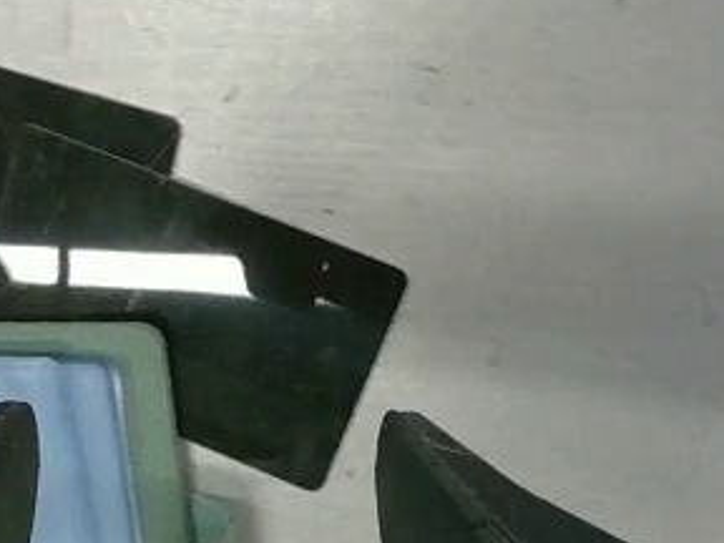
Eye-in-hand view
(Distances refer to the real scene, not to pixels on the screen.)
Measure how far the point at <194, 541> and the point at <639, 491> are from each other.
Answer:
3.7 inches
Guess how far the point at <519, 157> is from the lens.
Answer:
7.3 inches
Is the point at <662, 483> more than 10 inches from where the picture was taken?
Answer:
no
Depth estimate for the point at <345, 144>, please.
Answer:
7.5 inches
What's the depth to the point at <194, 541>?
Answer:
8.5 inches
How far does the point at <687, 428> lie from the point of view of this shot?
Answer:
7.7 inches
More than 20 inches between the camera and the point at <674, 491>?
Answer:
no
